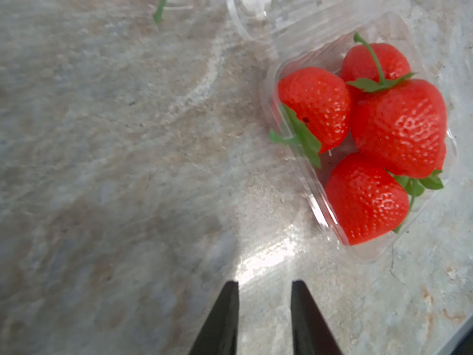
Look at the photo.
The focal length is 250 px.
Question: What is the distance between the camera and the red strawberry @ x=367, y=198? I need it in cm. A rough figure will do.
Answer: 12 cm

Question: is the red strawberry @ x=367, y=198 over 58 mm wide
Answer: no

